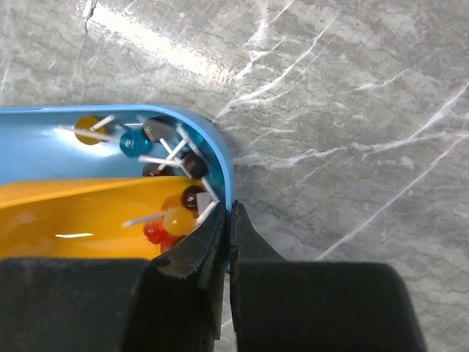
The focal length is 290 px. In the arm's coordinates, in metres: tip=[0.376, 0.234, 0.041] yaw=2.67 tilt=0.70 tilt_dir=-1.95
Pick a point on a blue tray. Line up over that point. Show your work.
Blue tray: at (220, 157)
Going straight down, the gripper lands at: (234, 197)
Offset right in the picture ≈ -0.004 m
Offset up in the picture ≈ 0.028 m
Picture right, in the arm's axes = (cos(yaw), sin(yaw)) = (cos(2.67), sin(2.67)) = (-0.891, 0.454)
Picture up, in the arm's axes = (-sin(yaw), cos(yaw)) = (-0.454, -0.891)
Move = offset right × picture right + offset up × picture up = -0.004 × (-0.891, 0.454) + 0.028 × (-0.454, -0.891) = (-0.009, -0.027) m
New position = tip + move = (0.376, 0.234) + (-0.009, -0.027) = (0.367, 0.207) m
Length of the move = √((-0.009)² + (-0.027)²) = 0.028 m
Lined up before the move (within 0.02 m)? 0.028 ≥ 0.02, so no
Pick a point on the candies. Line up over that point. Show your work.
Candies: at (157, 139)
Going straight down, the gripper lands at: (234, 197)
Offset right in the picture ≈ -0.041 m
Offset up in the picture ≈ 0.035 m
Picture right, in the arm's axes = (cos(yaw), sin(yaw)) = (cos(2.67), sin(2.67)) = (-0.891, 0.454)
Picture up, in the arm's axes = (-sin(yaw), cos(yaw)) = (-0.454, -0.891)
Move = offset right × picture right + offset up × picture up = -0.041 × (-0.891, 0.454) + 0.035 × (-0.454, -0.891) = (0.021, -0.050) m
New position = tip + move = (0.376, 0.234) + (0.021, -0.050) = (0.397, 0.184) m
Length of the move = √(0.021² + (-0.050)²) = 0.054 m
Lined up before the move (within 0.02 m)? 0.054 ≥ 0.02, so no
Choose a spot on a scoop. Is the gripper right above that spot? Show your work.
Scoop: at (73, 220)
Going straight down, the gripper lands at: (234, 197)
Offset right in the picture ≈ -0.099 m
Offset up in the picture ≈ -0.013 m
Picture right, in the arm's axes = (cos(yaw), sin(yaw)) = (cos(2.67), sin(2.67)) = (-0.891, 0.454)
Picture up, in the arm's axes = (-sin(yaw), cos(yaw)) = (-0.454, -0.891)
Move = offset right × picture right + offset up × picture up = -0.099 × (-0.891, 0.454) + (-0.013) × (-0.454, -0.891) = (0.094, -0.033) m
New position = tip + move = (0.376, 0.234) + (0.094, -0.033) = (0.470, 0.201) m
Length of the move = √(0.094² + (-0.033)²) = 0.100 m
Lined up (within 0.02 m)? 0.100 ≥ 0.02, so no
